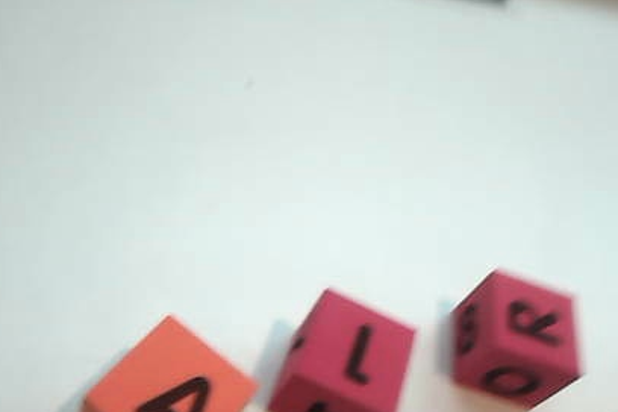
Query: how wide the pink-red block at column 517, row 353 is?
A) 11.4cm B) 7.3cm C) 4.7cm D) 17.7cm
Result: B
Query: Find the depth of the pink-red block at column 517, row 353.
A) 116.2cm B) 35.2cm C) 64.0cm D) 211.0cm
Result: B
